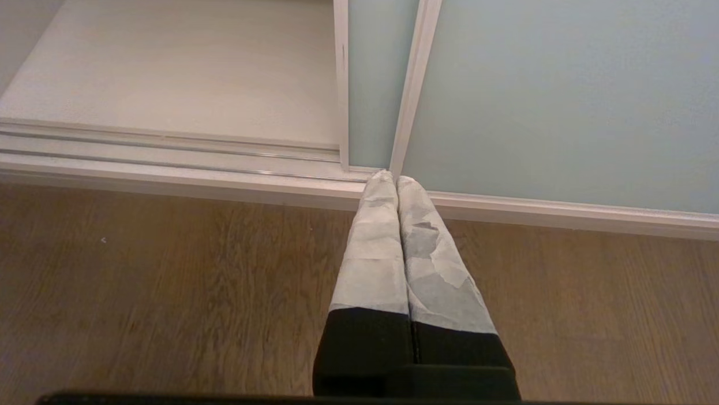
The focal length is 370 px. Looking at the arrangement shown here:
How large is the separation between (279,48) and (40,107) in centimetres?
51.0

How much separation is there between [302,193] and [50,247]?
1.603ft

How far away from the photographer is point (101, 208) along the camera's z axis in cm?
73.8

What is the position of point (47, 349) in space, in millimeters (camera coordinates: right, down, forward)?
(-526, 248, 621)

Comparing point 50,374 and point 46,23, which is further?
point 46,23

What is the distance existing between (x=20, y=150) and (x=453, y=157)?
2.809 feet

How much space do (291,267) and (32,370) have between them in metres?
0.449

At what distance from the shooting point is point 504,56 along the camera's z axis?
45.2cm

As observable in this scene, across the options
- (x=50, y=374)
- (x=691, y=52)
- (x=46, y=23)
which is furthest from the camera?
(x=46, y=23)

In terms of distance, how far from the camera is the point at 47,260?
69.1 cm

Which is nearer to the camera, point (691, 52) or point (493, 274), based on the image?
point (691, 52)

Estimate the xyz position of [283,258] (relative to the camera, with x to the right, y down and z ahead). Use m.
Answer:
(-0.142, 0.105, 0.699)

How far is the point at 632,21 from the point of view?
0.406 m

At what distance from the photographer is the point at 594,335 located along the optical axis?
66.1cm

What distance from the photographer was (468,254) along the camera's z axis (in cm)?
73.6

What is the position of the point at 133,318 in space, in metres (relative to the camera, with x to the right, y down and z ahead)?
(-0.396, 0.203, 0.647)

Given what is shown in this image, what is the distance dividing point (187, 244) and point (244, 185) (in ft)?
0.510

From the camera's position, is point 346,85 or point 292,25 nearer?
point 346,85

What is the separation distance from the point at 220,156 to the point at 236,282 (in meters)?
0.255

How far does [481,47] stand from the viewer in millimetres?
441

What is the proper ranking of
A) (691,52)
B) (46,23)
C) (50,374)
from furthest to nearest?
(46,23)
(50,374)
(691,52)

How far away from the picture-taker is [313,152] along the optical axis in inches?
29.40

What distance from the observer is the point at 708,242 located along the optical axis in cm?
76.8
